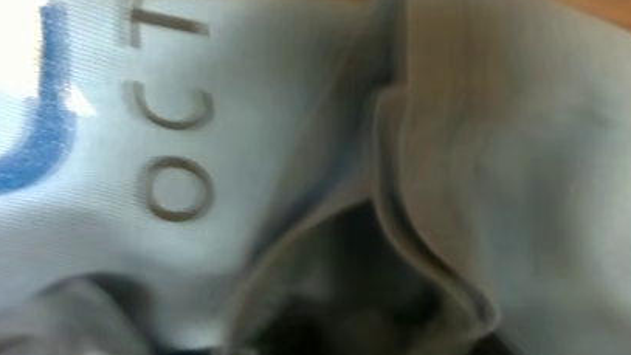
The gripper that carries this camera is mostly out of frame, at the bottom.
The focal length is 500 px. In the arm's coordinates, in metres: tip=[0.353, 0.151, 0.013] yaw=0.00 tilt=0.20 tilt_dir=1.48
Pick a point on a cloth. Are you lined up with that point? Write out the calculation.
Cloth: at (616, 197)
Where the gripper would land: (388, 343)
Error right in the picture ≈ 0.044 m
Error up in the picture ≈ 0.027 m
Picture right, in the arm's axes = (cos(yaw), sin(yaw)) = (cos(0.00), sin(0.00)) = (1.000, 0.000)
Picture up, in the arm's axes = (-sin(yaw), cos(yaw)) = (0.000, 1.000)
Move = error right × picture right + error up × picture up = 0.044 × (1.000, 0.000) + 0.027 × (0.000, 1.000) = (0.044, 0.027) m
Goal = tip + move = (0.353, 0.151) + (0.044, 0.027) = (0.397, 0.178) m
Distance to move = √(0.044² + 0.027²) = 0.052 m
Lined up (within 0.02 m)? 0.052 ≥ 0.02, so no
